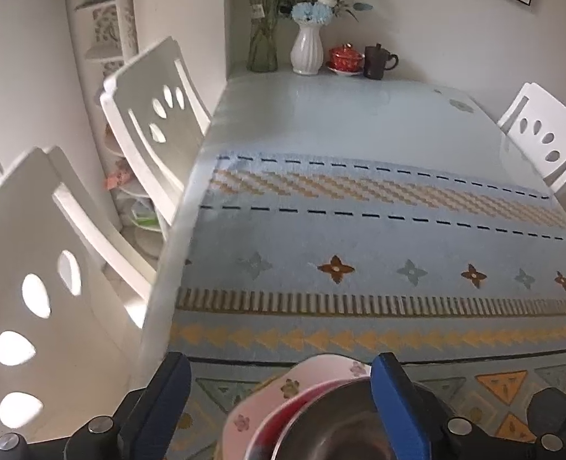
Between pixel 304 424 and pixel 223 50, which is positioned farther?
pixel 223 50

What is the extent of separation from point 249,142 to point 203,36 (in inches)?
15.89

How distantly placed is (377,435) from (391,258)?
272 millimetres

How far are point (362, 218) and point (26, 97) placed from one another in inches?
36.80

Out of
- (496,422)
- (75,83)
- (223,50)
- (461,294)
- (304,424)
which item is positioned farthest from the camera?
(75,83)

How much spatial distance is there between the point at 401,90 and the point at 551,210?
54.8 centimetres

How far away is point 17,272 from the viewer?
262 mm

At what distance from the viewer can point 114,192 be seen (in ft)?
4.061

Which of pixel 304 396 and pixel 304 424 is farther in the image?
pixel 304 396

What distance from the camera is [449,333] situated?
1.132 ft

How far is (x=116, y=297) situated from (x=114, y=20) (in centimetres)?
90.7

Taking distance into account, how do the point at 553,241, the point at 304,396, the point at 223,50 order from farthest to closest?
the point at 223,50, the point at 553,241, the point at 304,396

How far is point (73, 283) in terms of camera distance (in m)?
0.343

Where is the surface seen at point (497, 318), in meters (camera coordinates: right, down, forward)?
(0.275, 0.105, 0.361)

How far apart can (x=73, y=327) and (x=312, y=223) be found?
33.3 cm

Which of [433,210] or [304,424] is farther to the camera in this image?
[433,210]

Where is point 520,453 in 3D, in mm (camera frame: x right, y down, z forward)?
(61, 54, 56)

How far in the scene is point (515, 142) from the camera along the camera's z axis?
2.769 feet

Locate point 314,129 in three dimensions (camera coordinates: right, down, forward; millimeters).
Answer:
(63, -202, 657)

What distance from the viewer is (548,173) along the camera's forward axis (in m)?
0.704

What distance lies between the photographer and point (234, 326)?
0.340 meters

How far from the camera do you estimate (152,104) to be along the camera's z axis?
57.6cm

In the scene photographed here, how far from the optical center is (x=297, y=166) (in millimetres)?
556
